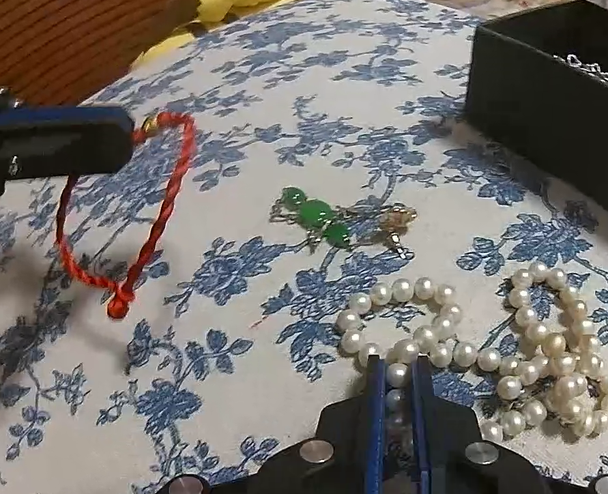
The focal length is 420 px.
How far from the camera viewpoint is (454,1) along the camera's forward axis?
3.162 ft

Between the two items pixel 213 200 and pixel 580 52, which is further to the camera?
pixel 580 52

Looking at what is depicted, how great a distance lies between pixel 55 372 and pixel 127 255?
62 millimetres

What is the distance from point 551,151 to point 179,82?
24.9 centimetres

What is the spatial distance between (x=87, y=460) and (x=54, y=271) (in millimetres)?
98

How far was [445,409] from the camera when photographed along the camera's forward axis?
0.09 metres

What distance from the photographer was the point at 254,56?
0.29m

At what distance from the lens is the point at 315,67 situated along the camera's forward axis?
263mm

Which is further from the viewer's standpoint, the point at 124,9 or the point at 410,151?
the point at 124,9

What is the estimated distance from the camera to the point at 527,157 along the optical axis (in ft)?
0.59

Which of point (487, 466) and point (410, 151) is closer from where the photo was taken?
point (487, 466)

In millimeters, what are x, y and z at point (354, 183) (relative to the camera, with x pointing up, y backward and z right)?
(28, -185, 22)

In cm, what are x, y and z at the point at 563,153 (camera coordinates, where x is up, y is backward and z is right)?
(4.4, -15.8, 11.3)

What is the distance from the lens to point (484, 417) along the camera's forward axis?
11.1 centimetres

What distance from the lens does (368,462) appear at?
7.6cm

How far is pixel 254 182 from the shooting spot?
0.640ft

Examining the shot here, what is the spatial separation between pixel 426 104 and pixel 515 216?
93 mm
